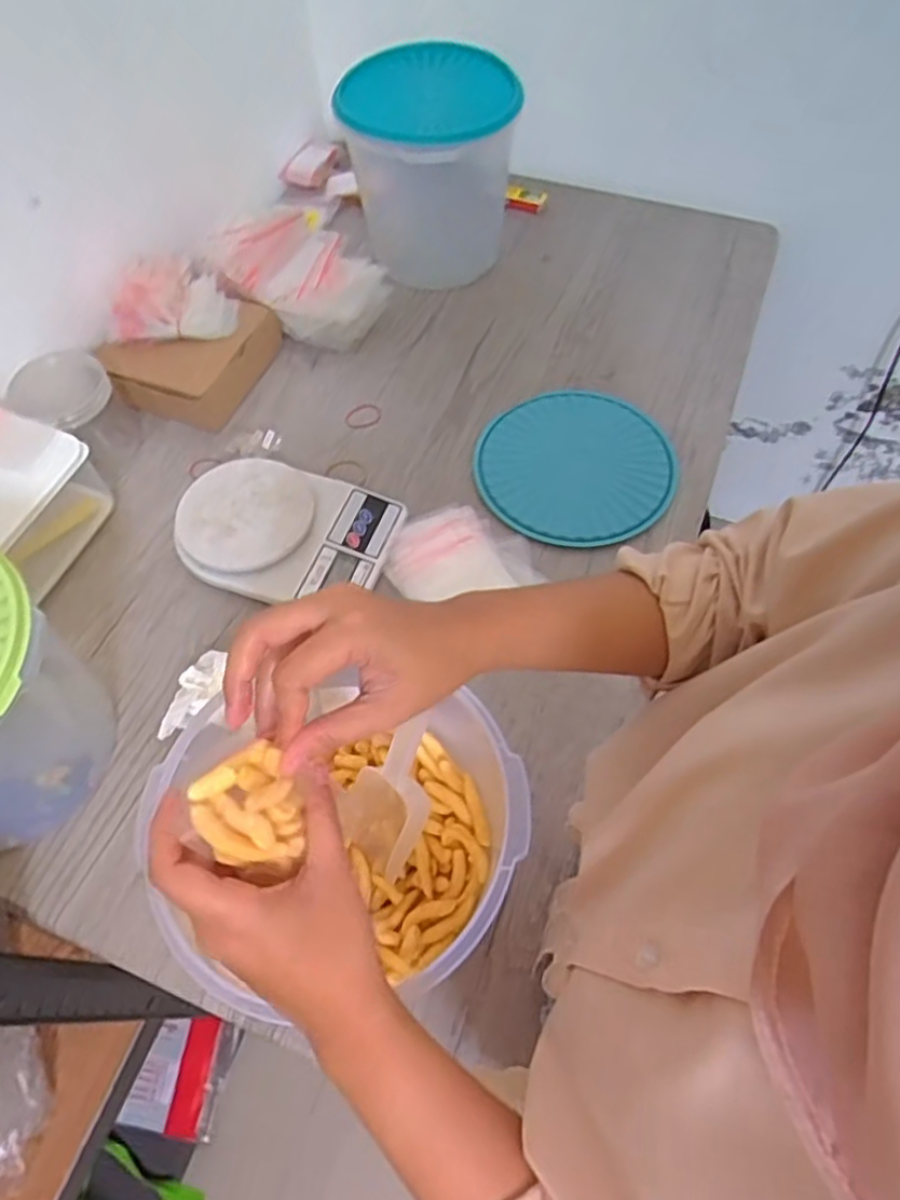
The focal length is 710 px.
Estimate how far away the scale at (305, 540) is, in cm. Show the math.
Edge pixels: (179, 501), (382, 569)
Real size: about 21.1 cm
Apparent size = sqrt((382 - 179)^2 + (569 - 501)^2) = 214 px
Depth = focal length * real size / apparent size = 710 * 21.1 / 214 = 70.0 cm
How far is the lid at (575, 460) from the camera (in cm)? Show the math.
Edge pixels: (472, 471), (679, 471)
Real size: about 21.9 cm
Apparent size = 679 - 472 = 207 px
Depth = focal length * real size / apparent size = 710 * 21.9 / 207 = 75.1 cm
